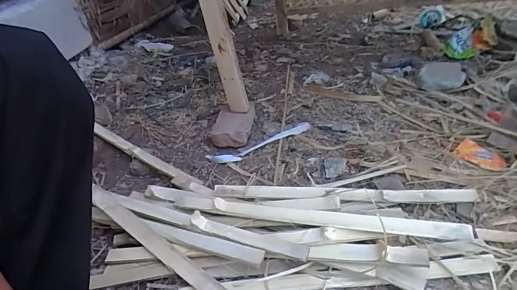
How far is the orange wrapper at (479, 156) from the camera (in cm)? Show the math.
Opposite edges: (458, 145), (504, 168)
True size ≈ 11.4 cm
Apparent size = √((504 - 458)² + (168 - 145)²) = 51 px
Focal length ≈ 330 px
Distance = focal length · true size / apparent size = 330 · 11.4 / 51 = 73.8 cm
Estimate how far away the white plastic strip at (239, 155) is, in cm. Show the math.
Opposite edges: (212, 161), (310, 127)
True size ≈ 26.6 cm
Apparent size = √((310 - 212)² + (161 - 127)²) = 104 px
Distance = focal length · true size / apparent size = 330 · 26.6 / 104 = 84.4 cm
